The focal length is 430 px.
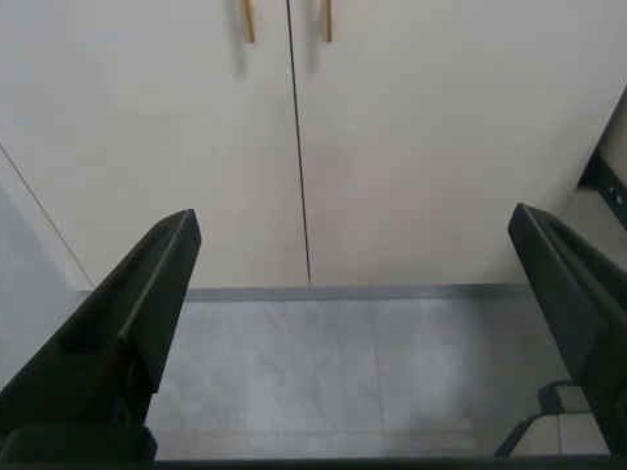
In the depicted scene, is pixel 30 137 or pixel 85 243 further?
pixel 85 243

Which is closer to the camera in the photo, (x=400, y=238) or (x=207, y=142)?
(x=207, y=142)

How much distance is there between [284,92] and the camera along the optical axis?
51.1 cm

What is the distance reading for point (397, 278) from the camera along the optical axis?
0.759m

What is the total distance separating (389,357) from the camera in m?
0.779

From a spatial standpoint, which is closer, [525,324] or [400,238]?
[400,238]

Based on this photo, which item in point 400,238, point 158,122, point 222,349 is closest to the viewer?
point 158,122

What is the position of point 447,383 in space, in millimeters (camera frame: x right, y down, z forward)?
(234, 258, 738)

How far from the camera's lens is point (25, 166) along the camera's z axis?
58.4 cm

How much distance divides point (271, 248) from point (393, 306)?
306 mm

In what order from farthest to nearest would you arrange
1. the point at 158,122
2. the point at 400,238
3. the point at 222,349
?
the point at 222,349
the point at 400,238
the point at 158,122

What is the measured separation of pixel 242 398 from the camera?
2.415 ft

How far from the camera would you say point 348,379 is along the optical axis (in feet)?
2.472

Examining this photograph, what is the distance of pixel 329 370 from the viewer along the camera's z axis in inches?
30.21

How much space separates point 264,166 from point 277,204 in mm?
69

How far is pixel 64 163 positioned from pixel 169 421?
1.423ft

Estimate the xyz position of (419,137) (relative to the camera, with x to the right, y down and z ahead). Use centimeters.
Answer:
(13.9, -12.7, 55.5)

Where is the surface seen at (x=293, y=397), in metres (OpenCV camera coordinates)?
(-0.034, 0.279, 0.735)

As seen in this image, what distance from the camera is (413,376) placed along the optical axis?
749 mm

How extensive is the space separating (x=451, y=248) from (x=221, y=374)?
1.499 feet

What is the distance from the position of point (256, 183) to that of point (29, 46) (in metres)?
0.296

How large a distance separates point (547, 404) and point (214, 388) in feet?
1.704

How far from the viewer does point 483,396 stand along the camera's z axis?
71.7cm
